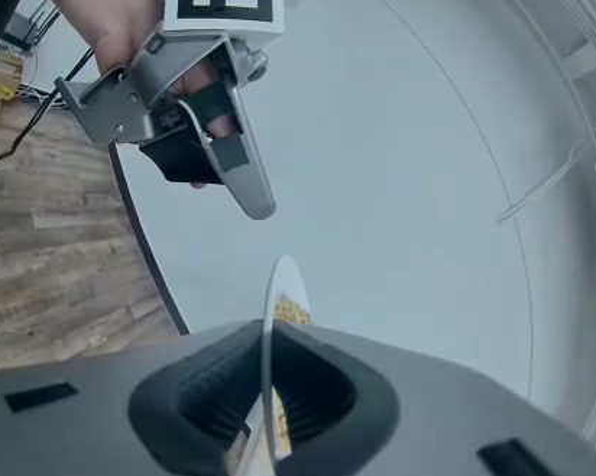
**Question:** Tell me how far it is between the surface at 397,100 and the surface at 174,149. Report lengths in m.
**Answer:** 1.174 metres

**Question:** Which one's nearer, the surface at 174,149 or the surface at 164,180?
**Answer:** the surface at 174,149

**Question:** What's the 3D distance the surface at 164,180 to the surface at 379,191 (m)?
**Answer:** 1.197 metres

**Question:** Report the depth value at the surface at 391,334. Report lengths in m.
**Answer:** 1.144 metres

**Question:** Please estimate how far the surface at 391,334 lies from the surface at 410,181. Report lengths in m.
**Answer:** 0.817 metres

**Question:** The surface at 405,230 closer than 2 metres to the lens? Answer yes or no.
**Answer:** yes

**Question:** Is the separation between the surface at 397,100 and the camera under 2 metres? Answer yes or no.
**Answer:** yes

